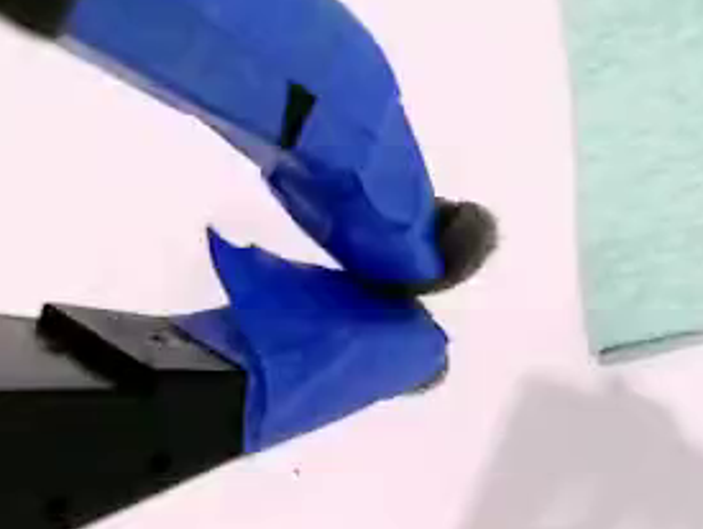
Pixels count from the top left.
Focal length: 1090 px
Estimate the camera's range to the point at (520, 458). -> 18.1 centimetres
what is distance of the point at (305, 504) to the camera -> 21.4 centimetres
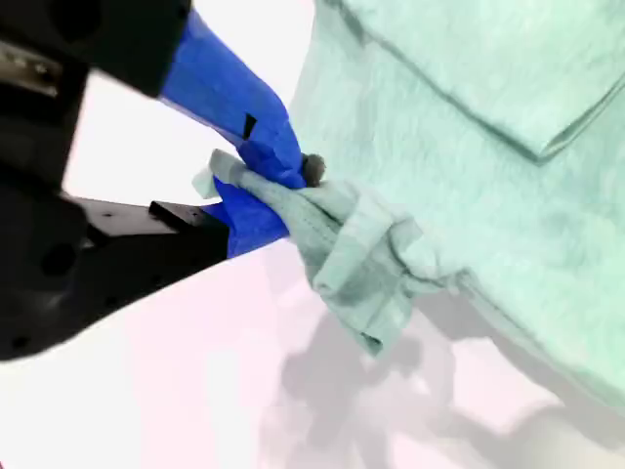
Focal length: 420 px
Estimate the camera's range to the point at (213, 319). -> 21.9 centimetres
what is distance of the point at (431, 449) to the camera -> 13.8 centimetres
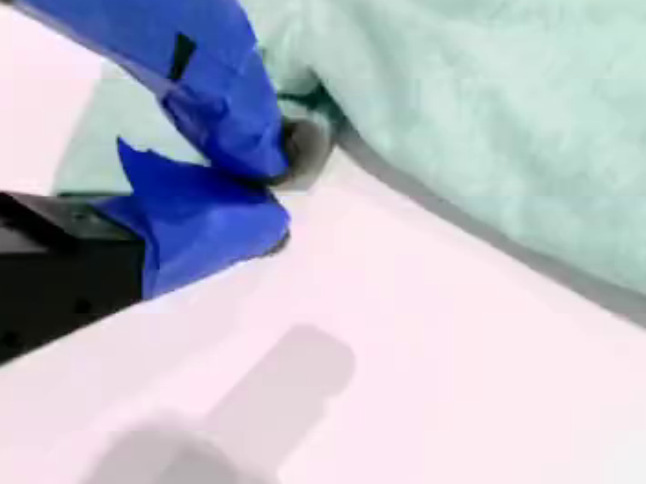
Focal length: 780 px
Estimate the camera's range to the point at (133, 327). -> 18.8 centimetres
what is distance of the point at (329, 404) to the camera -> 16.3 centimetres
